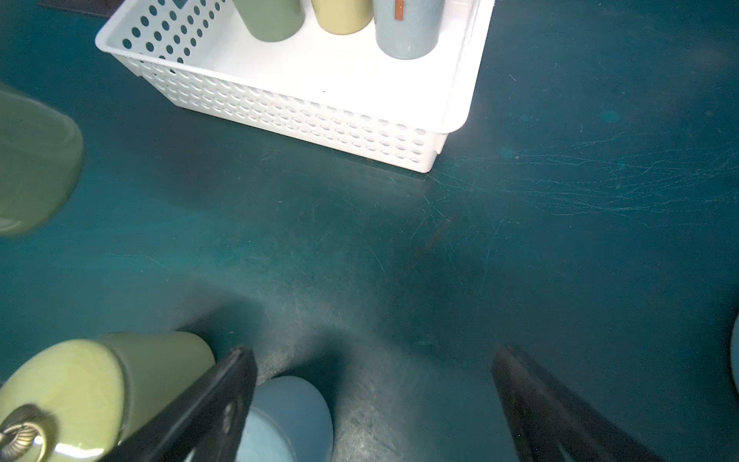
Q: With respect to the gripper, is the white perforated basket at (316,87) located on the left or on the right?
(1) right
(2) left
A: (2)
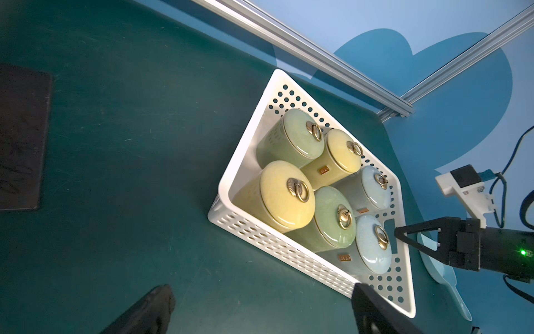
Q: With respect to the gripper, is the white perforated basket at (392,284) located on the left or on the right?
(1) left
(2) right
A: (2)
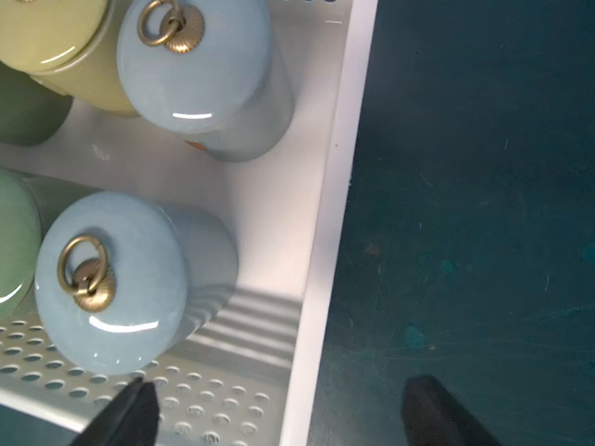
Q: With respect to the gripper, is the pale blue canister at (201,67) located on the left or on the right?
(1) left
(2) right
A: (1)
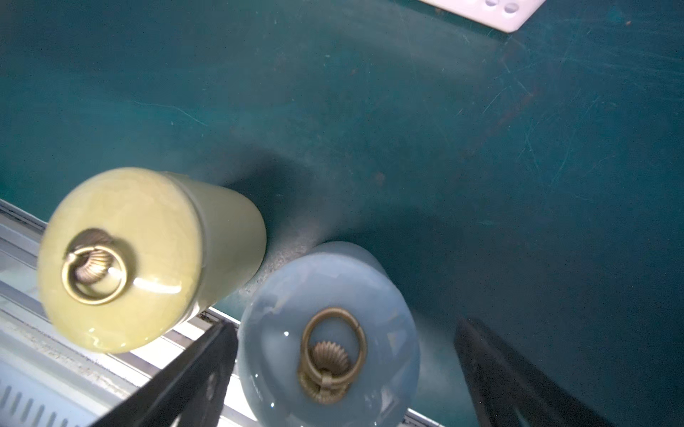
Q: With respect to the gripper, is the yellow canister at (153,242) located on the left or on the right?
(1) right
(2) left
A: (2)
